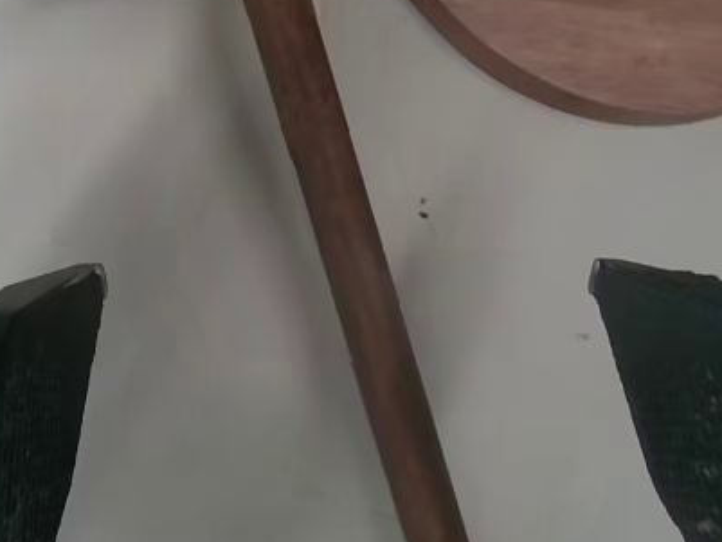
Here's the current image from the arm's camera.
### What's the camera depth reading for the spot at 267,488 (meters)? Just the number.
0.154

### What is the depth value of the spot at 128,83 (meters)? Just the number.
0.158

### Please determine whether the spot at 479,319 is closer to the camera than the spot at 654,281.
Nope

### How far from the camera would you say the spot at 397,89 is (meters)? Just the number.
0.168

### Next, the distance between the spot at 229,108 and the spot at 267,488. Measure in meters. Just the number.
0.084

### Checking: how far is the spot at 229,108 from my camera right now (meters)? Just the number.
0.162

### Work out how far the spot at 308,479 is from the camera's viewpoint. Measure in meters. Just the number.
0.156

